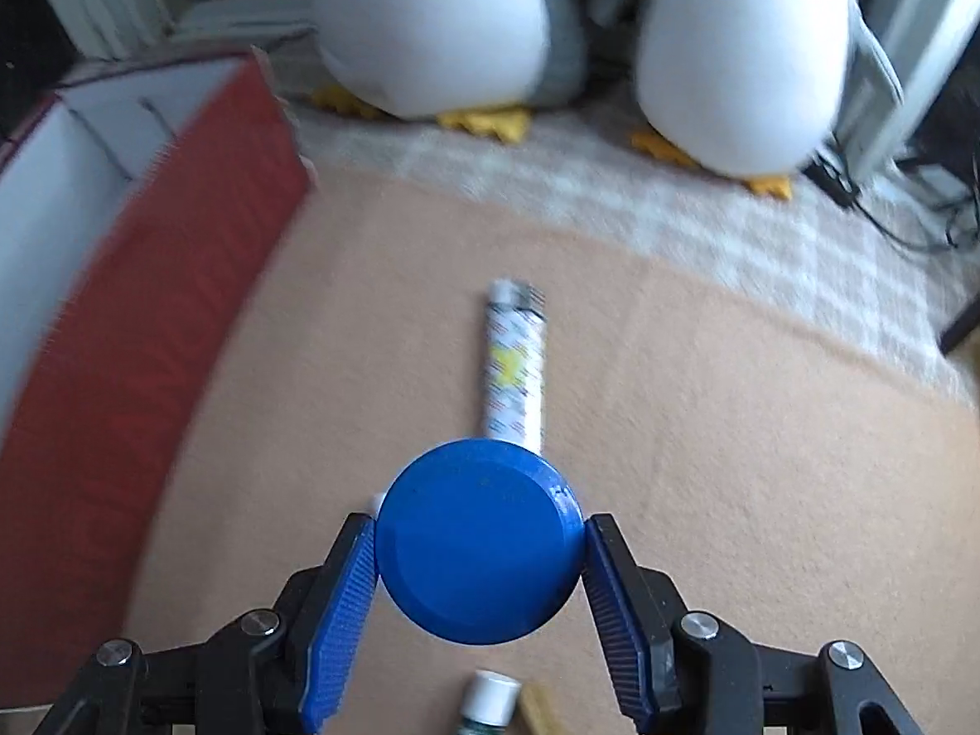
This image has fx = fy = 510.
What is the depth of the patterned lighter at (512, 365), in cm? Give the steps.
Actual size ~ 2.6 cm
Opposite edges: (483, 364), (544, 367)
Size in pixels = sqrt((544 - 483)**2 + (367 - 364)**2) = 61 px
Distance = focal length * actual size / size in pixels = 510 * 2.6 / 61 = 21.7 cm
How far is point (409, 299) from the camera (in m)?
0.244
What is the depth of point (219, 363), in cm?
23.7
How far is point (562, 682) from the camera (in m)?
0.179
